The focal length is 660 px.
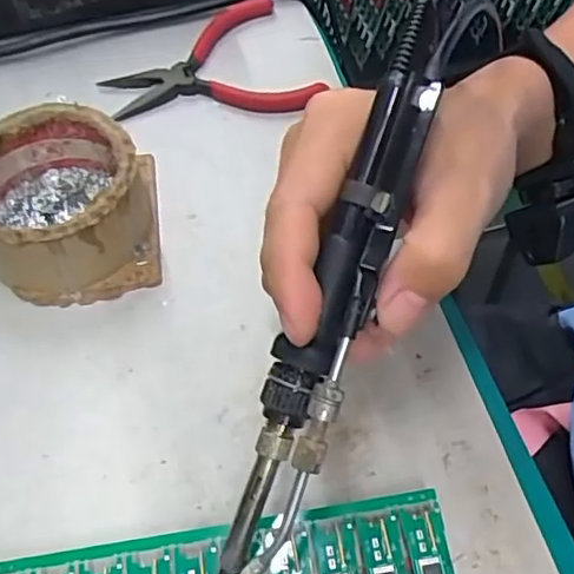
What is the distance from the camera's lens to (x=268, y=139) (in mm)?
375

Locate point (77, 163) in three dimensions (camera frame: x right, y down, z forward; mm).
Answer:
(-109, -64, 357)

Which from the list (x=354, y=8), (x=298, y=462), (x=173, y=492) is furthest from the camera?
(x=354, y=8)

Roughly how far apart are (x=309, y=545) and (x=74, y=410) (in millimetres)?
120

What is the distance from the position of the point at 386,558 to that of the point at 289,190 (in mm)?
136

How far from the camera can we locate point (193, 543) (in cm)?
23.9

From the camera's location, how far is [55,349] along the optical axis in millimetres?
308

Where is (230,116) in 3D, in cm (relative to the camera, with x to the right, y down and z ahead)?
(-3.2, -9.7, 38.6)

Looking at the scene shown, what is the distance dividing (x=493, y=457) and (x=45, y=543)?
0.595 feet

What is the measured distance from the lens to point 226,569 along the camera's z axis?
0.739ft

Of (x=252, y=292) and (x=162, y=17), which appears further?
(x=162, y=17)

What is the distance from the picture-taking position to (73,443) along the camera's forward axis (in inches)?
11.01

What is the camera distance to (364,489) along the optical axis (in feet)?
0.862

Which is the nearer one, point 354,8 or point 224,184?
point 224,184

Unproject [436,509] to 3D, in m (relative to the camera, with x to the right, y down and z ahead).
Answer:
(0.056, 0.084, 0.241)

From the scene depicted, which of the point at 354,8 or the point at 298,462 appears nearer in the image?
the point at 298,462

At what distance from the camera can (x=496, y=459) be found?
10.46 inches

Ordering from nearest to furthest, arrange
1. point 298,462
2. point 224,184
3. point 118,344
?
point 298,462 < point 118,344 < point 224,184

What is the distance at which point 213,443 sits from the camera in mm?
276

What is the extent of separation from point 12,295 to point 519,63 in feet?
0.851

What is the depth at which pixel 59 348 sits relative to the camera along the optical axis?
309 millimetres

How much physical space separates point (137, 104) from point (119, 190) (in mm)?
109

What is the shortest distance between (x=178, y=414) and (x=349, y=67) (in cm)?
58.3
